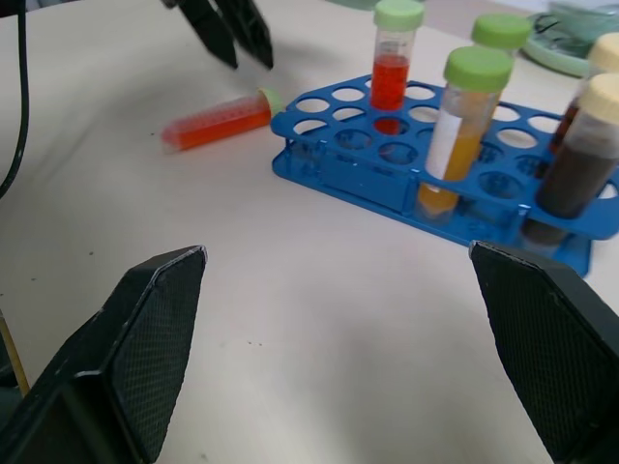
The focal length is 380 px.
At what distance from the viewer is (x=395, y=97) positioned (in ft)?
0.985

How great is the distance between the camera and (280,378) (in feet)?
0.636

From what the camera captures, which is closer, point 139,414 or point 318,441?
point 139,414

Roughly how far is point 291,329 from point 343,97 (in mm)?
223

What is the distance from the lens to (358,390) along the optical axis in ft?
0.619

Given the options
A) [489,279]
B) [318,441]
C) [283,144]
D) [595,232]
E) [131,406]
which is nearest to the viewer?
[131,406]

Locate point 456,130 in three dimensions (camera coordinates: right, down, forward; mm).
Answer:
(88, -59, 222)

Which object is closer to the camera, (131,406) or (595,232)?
(131,406)

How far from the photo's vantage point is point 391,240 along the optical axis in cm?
26.6

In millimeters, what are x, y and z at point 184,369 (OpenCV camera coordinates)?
(-26, 30, 81)

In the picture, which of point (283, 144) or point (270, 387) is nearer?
point (270, 387)

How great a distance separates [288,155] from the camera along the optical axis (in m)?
0.325

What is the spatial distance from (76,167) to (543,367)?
347 mm

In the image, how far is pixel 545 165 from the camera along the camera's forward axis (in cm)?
26.1

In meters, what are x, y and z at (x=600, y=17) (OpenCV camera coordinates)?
(0.336, -0.243, 0.433)

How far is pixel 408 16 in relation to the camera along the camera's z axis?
0.842 ft

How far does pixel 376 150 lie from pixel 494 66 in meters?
0.090

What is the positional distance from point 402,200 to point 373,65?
4.36 inches

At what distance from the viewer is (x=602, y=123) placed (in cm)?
18.7

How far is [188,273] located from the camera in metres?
0.083

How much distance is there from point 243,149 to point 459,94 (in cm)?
18.9

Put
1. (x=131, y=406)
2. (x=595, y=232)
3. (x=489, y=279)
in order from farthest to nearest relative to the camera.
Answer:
(x=595, y=232) > (x=489, y=279) > (x=131, y=406)

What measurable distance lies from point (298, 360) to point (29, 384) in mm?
139
